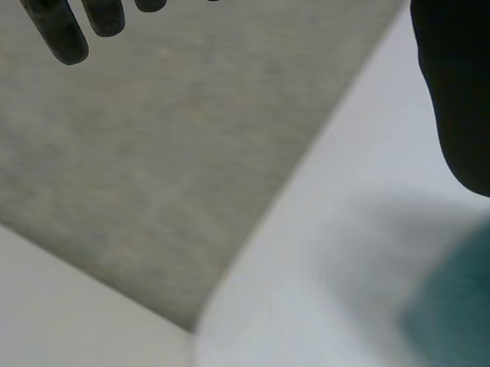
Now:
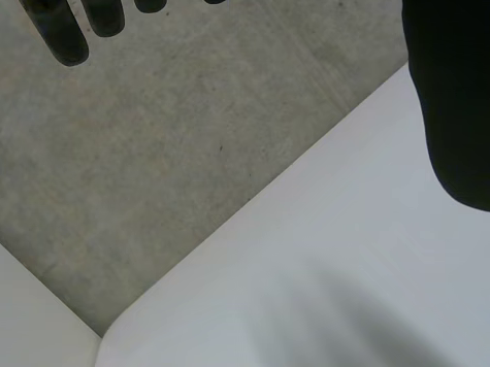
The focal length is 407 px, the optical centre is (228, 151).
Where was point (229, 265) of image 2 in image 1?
[329, 200]
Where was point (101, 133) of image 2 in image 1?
[126, 92]
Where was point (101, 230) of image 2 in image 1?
[158, 208]
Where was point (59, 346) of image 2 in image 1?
[145, 354]
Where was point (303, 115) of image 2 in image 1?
[362, 5]
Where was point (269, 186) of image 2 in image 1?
[344, 102]
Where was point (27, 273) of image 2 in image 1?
[86, 279]
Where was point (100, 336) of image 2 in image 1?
[190, 331]
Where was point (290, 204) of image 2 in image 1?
[385, 104]
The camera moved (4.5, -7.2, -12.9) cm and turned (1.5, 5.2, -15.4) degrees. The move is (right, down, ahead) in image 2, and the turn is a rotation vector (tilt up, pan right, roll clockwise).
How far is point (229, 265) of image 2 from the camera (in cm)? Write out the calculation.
Same point in image 1: (329, 200)
Lens distortion: small
With the camera's turn undone = (329, 200) rotated by (-1.5, -5.2, 15.4) degrees = (274, 230)
Shift in x = 274 − 229 = 45 px
Pixels from centre = 274 − 228 = 46 px
Depth = (focal length × move right − pixels from centre × move ahead) / shift = (407 × 4.5 − 46 × (-12.9)) / 45 = (1831.5 − (-593.4)) / 45 = 2424.9 / 45 = 53.9 cm
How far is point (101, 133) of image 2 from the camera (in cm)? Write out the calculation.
Same point in image 1: (126, 92)
Lens distortion: small
With the camera's turn undone = (126, 92) rotated by (-1.5, -5.2, 15.4) degrees = (105, 71)
Shift in y = 71 − 133 = -62 px
Pixels from centre = 71 − 151 = -80 px
Depth = (focal length × move down − pixels from centre × move ahead) / shift = (407 × (-7.2) − (-80) × (-12.9)) / (-62) = (-2930.4 − 1032) / (-62) = -3962.4 / (-62) = 63.9 cm
